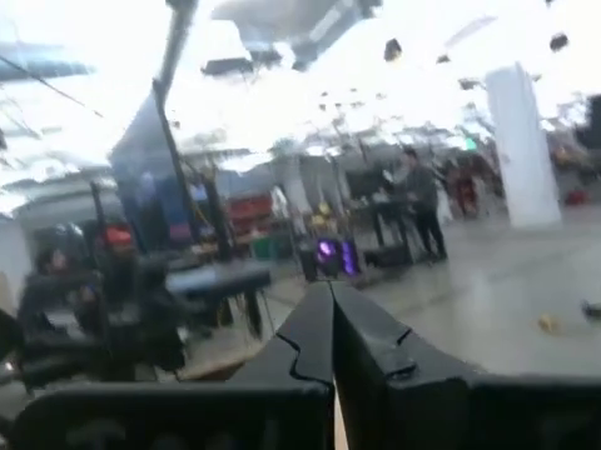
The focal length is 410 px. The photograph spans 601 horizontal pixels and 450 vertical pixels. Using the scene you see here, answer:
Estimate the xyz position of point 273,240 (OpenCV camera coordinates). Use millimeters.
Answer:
(-379, 218, 5621)

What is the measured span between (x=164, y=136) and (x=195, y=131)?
430.5 cm

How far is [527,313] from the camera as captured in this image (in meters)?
3.107

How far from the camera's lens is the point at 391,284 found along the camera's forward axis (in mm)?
4701

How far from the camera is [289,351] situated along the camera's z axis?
0.218ft

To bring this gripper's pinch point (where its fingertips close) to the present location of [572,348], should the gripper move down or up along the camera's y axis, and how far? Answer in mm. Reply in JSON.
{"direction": "down", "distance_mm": 724}

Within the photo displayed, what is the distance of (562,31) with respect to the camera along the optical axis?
4.933 meters

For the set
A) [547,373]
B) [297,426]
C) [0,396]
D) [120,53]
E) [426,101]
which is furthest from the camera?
[426,101]

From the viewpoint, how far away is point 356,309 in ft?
0.280

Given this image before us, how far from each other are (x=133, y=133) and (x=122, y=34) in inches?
118.65

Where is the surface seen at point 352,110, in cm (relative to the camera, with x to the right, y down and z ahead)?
(69.7, -154.9, 552.1)

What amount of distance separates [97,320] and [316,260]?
4.747 metres

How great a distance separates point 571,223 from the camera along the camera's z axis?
17.983 feet

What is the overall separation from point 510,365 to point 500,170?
384.6cm

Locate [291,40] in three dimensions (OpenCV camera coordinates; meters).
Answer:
(-0.116, -2.194, 4.814)

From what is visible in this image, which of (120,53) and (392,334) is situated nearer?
(392,334)

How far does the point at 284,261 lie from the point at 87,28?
354.6cm

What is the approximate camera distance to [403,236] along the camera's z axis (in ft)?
17.606

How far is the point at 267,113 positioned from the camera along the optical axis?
17.621ft

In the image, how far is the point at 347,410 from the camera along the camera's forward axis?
0.084m

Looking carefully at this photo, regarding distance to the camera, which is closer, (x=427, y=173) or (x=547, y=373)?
(x=547, y=373)

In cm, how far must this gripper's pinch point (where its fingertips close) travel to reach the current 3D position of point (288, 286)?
554.2

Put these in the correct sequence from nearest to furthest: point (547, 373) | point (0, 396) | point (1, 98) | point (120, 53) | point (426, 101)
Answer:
point (0, 396) < point (547, 373) < point (120, 53) < point (1, 98) < point (426, 101)

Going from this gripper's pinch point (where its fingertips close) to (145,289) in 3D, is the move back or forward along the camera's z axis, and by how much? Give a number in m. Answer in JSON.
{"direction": "forward", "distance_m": 0.545}

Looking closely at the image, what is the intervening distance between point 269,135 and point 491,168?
3.096 metres

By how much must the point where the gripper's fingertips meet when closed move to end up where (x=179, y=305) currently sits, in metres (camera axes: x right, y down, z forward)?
(-0.197, 0.108, 0.520)

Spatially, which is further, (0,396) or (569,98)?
(569,98)
